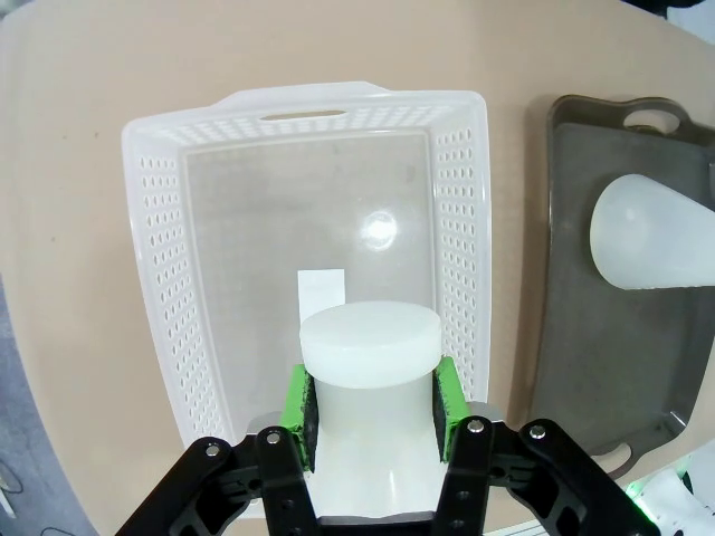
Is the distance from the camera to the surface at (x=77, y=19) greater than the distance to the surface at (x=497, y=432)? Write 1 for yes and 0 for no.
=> 1
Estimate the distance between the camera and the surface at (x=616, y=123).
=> 29.0 cm.
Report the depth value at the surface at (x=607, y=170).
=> 30.8 cm.
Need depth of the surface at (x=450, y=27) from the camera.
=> 27.0 cm.
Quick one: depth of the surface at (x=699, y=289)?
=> 35.3 cm.
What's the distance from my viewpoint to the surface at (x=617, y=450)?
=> 39.3 cm.
